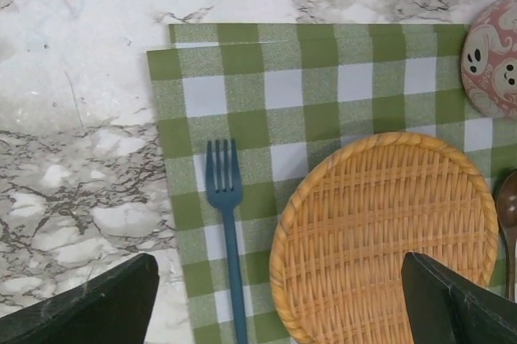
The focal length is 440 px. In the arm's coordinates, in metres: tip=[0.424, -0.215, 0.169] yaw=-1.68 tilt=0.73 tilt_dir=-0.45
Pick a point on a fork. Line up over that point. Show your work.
Fork: pixel (222, 180)
Spot straight below the gripper: (225, 196)
Error right in the picture ≈ -0.001 m
Error up in the picture ≈ 0.010 m
Picture right, in the arm's axes = (cos(yaw), sin(yaw)) = (cos(-1.68), sin(-1.68)) = (-0.109, -0.994)
Picture up, in the arm's axes = (-sin(yaw), cos(yaw)) = (0.994, -0.109)
Move = error right × picture right + error up × picture up = -0.001 × (-0.109, -0.994) + 0.010 × (0.994, -0.109) = (0.010, 0.000) m
New position = tip + move = (0.424, -0.215) + (0.010, 0.000) = (0.434, -0.215) m
Length of the move = √(0.010² + 0.000²) = 0.010 m
Lined up already (within 0.02 m)? 0.010 < 0.02, so yes
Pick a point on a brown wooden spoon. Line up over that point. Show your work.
Brown wooden spoon: pixel (515, 188)
Spot straight below the gripper: (225, 196)
Error right in the picture ≈ 0.222 m
Error up in the picture ≈ -0.003 m
Picture right, in the arm's axes = (cos(yaw), sin(yaw)) = (cos(-1.68), sin(-1.68)) = (-0.109, -0.994)
Picture up, in the arm's axes = (-sin(yaw), cos(yaw)) = (0.994, -0.109)
Move = error right × picture right + error up × picture up = 0.222 × (-0.109, -0.994) + (-0.003) × (0.994, -0.109) = (-0.027, -0.220) m
New position = tip + move = (0.424, -0.215) + (-0.027, -0.220) = (0.397, -0.435) m
Length of the move = √((-0.027)² + (-0.220)²) = 0.222 m
Lined up already (within 0.02 m)? 0.222 ≥ 0.02, so no
